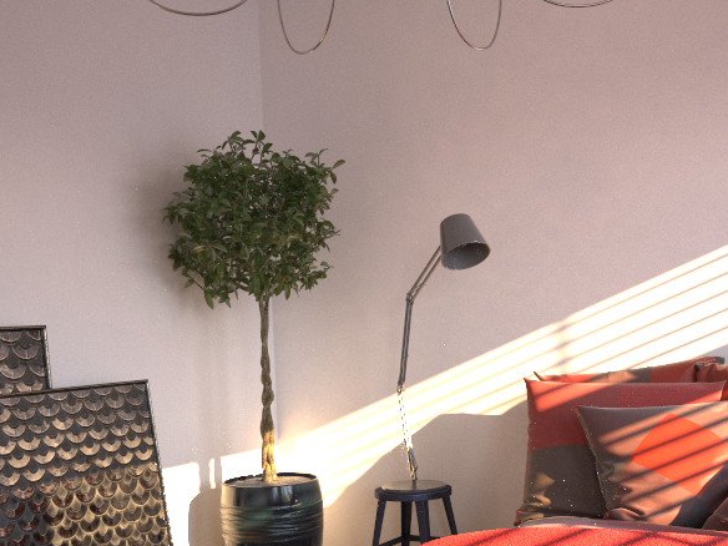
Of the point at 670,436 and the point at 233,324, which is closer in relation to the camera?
the point at 670,436

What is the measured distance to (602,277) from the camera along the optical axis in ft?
14.9

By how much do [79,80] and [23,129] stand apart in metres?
0.37

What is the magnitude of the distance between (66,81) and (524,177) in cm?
187

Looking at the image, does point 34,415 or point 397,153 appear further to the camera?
point 397,153

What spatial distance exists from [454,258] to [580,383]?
2.26ft

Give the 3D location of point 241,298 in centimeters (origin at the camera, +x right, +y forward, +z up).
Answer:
(-57, 524, -12)

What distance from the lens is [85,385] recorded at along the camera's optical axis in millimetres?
4148

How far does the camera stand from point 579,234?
4613mm

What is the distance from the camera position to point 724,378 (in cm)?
400

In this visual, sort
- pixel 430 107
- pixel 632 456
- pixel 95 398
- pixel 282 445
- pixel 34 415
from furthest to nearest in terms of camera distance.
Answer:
pixel 282 445
pixel 430 107
pixel 95 398
pixel 34 415
pixel 632 456

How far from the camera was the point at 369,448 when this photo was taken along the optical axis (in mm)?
5138

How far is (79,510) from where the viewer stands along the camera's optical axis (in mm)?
4013

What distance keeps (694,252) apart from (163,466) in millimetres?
2381

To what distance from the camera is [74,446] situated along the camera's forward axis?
4.06 meters

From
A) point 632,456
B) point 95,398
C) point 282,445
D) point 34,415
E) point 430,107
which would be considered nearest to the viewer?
point 632,456

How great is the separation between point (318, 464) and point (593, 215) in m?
1.80

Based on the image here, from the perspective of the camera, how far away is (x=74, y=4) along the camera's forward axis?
177 inches

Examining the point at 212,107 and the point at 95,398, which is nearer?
the point at 95,398

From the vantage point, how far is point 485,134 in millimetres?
4848

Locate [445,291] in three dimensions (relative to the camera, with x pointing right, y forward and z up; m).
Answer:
(0.37, 4.94, -0.08)

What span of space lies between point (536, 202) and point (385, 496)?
1.40m

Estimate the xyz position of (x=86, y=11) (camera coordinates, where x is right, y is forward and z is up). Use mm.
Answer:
(-1071, 4538, 1005)
